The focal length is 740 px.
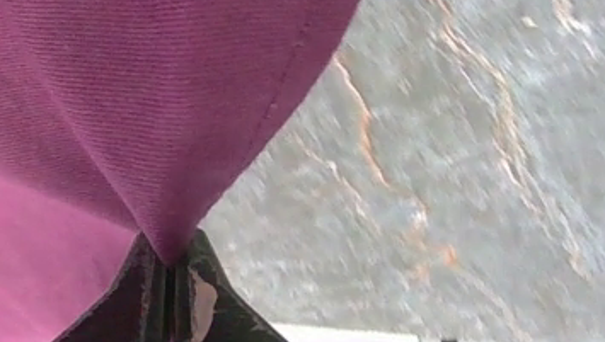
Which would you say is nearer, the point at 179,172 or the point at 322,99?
the point at 179,172

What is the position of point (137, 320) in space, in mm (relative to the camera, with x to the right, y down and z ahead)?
(-21, 19, 92)

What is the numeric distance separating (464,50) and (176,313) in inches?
5.43

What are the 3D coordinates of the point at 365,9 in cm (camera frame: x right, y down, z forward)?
(1.6, -4.4, 20.5)

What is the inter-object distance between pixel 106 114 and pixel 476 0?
0.350ft

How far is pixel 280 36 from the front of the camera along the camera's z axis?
0.145m

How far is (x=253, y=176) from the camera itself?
0.275 metres

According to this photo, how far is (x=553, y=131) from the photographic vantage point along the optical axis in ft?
0.762

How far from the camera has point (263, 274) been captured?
335 mm

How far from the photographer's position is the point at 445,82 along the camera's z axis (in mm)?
222

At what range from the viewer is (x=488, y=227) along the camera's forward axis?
276mm

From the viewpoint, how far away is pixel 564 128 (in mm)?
231

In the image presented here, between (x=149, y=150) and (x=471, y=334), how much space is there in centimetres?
24.2

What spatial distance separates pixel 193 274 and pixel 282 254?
20.8 cm

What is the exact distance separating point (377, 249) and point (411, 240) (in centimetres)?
1.5

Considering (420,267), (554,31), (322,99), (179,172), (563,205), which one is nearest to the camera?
(179,172)

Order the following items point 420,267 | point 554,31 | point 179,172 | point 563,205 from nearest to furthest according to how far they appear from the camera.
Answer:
point 179,172, point 554,31, point 563,205, point 420,267

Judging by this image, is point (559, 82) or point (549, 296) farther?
point (549, 296)

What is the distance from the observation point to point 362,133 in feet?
0.809

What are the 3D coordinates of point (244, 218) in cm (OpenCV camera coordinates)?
(-2.5, 1.9, 30.0)

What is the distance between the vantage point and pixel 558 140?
0.235m

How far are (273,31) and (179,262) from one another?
52mm
